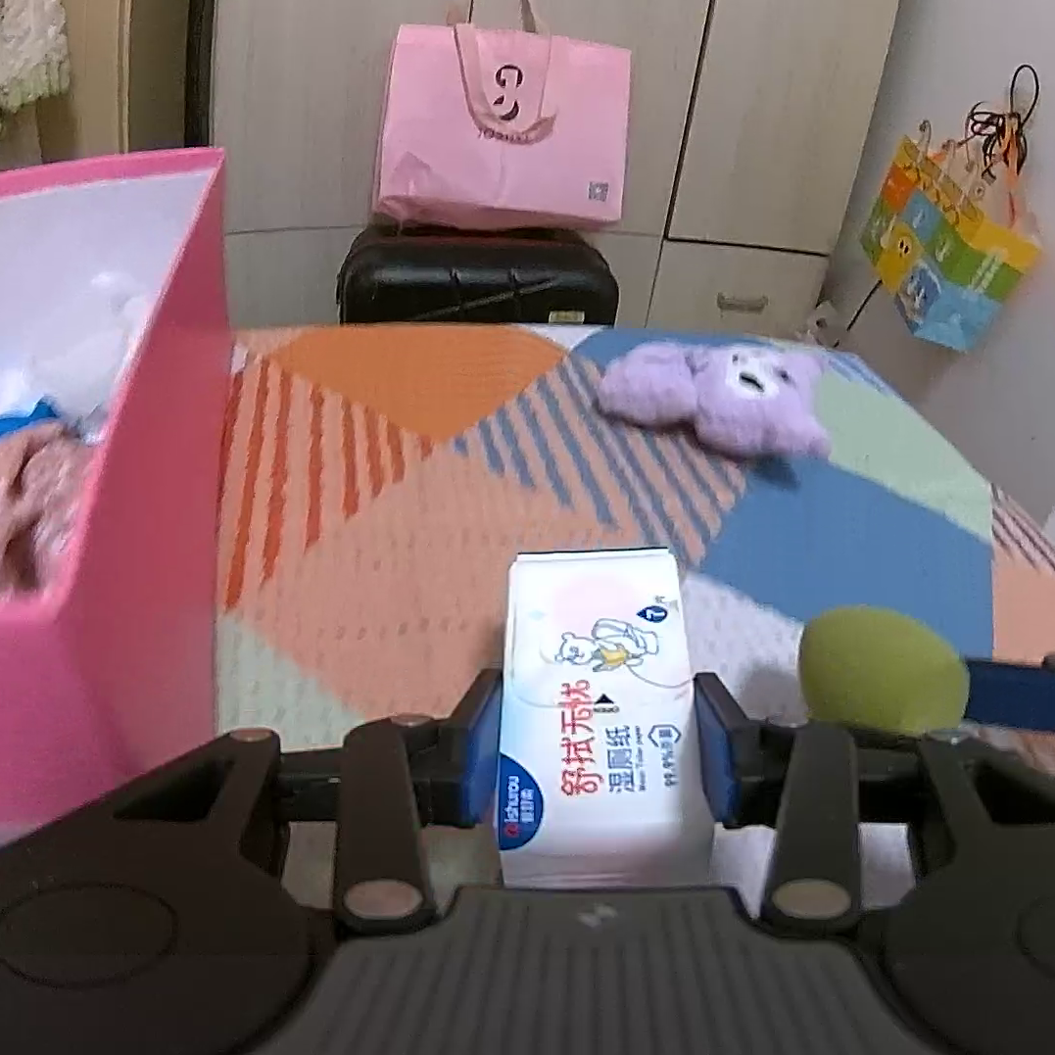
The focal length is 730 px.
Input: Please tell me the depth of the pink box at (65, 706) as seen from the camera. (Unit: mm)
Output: approximately 80 mm
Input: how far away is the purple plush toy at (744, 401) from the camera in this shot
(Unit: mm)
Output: approximately 314 mm
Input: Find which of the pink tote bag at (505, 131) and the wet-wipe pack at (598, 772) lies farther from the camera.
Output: the pink tote bag
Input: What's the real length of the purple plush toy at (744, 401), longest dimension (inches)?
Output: approximately 3.9 in
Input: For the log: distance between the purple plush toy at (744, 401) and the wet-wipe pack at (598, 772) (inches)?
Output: approximately 8.5 in
